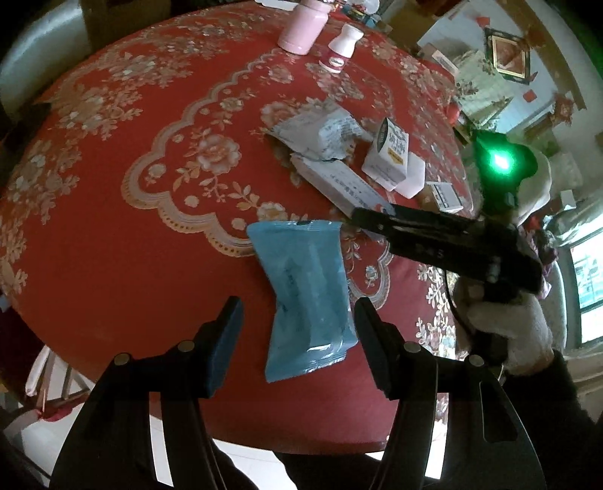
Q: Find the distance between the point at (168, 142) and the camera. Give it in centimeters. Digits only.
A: 18.3
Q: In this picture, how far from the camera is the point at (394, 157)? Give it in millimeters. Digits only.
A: 248
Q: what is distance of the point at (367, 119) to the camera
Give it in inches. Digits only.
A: 13.1
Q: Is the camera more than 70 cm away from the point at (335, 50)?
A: no
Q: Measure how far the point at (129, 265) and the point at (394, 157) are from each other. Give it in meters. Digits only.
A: 0.291
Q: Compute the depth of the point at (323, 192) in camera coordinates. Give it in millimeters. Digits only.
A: 222
